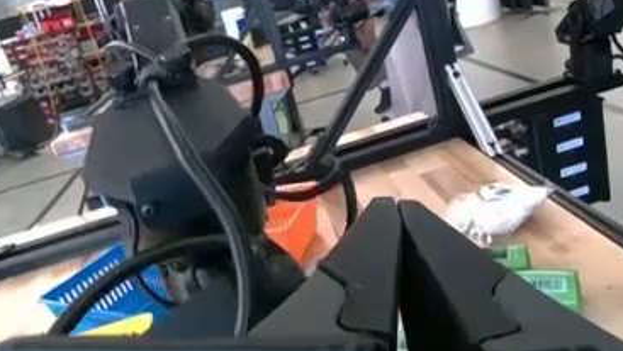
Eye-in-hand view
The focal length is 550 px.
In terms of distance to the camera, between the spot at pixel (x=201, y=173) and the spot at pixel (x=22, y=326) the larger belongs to the spot at pixel (x=22, y=326).
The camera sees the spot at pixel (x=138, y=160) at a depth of 218 mm.
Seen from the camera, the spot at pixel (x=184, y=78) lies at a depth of 257 mm.
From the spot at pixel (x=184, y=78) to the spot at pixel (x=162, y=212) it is 73 mm.
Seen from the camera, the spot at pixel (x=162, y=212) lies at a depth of 213 mm.
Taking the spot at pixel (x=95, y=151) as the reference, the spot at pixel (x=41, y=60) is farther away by 4588 mm.
